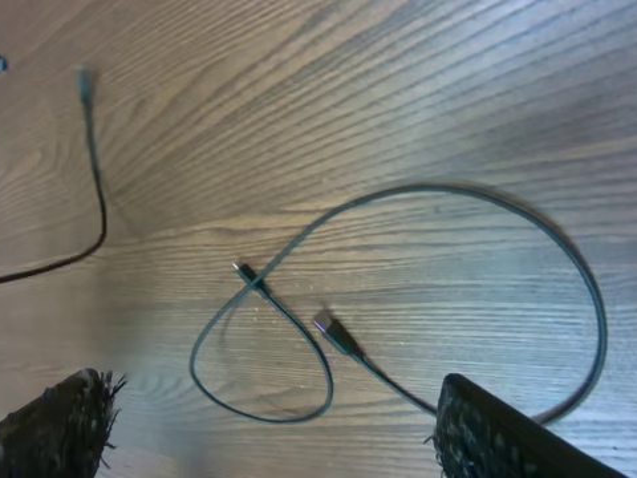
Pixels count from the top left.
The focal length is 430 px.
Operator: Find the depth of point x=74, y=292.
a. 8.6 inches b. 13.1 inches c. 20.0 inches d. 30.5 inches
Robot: c. 20.0 inches
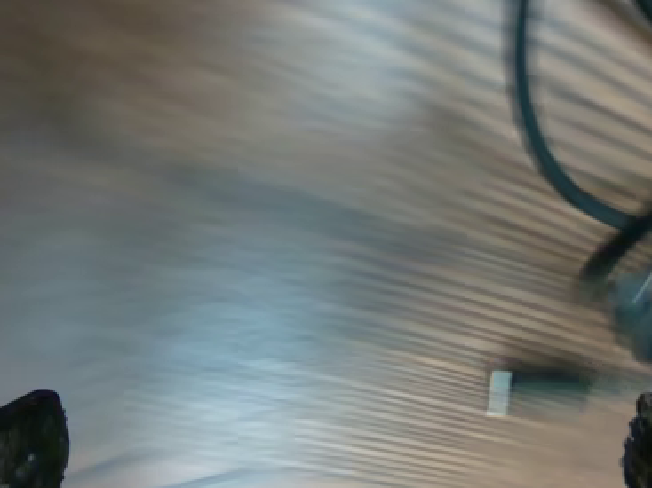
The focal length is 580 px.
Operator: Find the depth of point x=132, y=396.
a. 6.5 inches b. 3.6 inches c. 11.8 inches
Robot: a. 6.5 inches
